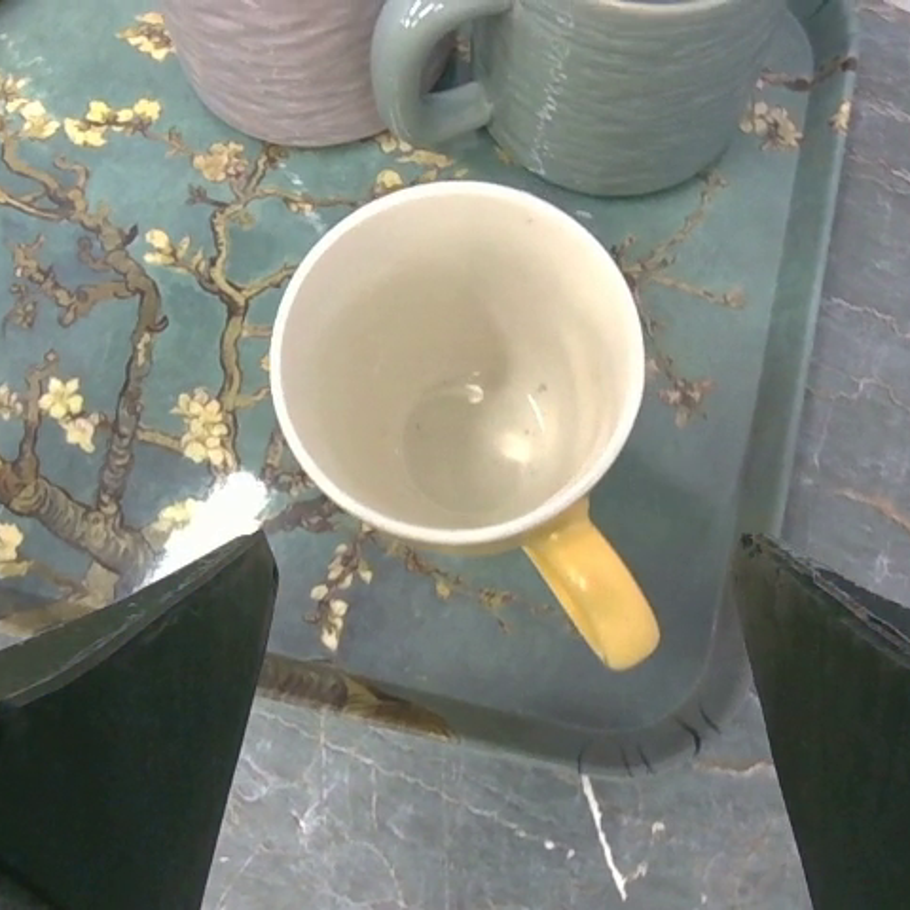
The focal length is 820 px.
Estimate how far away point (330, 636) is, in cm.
26.5
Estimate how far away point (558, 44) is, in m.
0.240
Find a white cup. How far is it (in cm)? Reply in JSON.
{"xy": [455, 349], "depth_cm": 24.9}
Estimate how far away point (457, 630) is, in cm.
26.5
